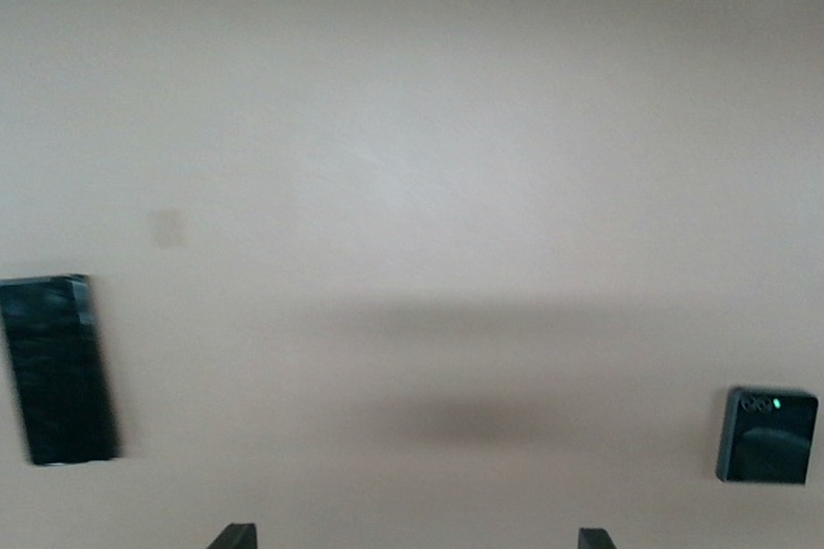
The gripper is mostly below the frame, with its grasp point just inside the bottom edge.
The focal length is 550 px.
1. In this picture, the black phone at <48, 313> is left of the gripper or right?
left
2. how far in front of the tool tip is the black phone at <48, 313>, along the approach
0.276 meters
